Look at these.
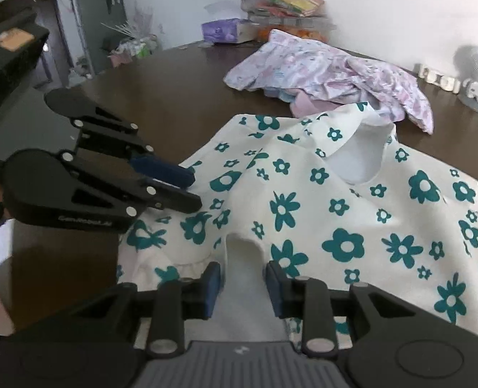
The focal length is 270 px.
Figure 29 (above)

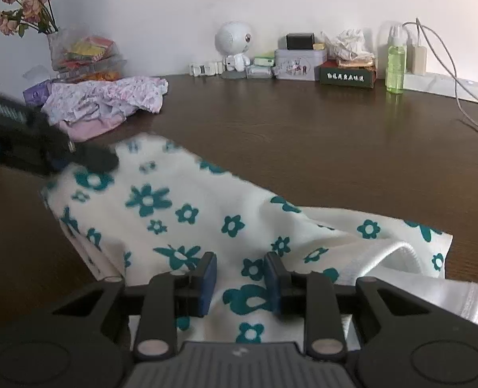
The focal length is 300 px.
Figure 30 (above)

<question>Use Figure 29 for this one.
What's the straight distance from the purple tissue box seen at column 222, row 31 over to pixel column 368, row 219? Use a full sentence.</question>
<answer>A string stretched from the purple tissue box seen at column 222, row 31 to pixel column 368, row 219 would measure 72.5 centimeters.</answer>
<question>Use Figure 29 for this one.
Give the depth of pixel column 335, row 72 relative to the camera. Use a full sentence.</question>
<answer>Looking through the camera, pixel column 335, row 72 is about 31.1 centimeters away.</answer>
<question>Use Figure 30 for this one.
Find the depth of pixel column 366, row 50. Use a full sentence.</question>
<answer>Looking through the camera, pixel column 366, row 50 is about 53.2 centimeters away.</answer>
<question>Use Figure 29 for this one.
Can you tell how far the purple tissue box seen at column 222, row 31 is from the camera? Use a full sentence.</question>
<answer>In camera coordinates, the purple tissue box seen at column 222, row 31 has a depth of 68.8 centimeters.</answer>
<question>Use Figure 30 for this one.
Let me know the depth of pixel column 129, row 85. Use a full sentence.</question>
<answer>The z-distance from the camera to pixel column 129, row 85 is 51.3 centimeters.</answer>
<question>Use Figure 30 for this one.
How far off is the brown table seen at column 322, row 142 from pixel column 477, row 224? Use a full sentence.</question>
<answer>The distance separating pixel column 477, row 224 and the brown table seen at column 322, row 142 is roughly 19.4 centimeters.</answer>
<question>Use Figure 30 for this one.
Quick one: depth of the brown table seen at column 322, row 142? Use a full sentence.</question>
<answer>From where the picture was taken, the brown table seen at column 322, row 142 is about 32.8 centimeters away.</answer>
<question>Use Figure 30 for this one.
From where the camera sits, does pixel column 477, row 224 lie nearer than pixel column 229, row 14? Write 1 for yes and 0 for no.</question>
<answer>1</answer>
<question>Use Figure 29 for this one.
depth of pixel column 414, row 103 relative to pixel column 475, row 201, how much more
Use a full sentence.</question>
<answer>The camera's distance to pixel column 414, row 103 is greater than its distance to pixel column 475, row 201 by 9.6 centimeters.</answer>
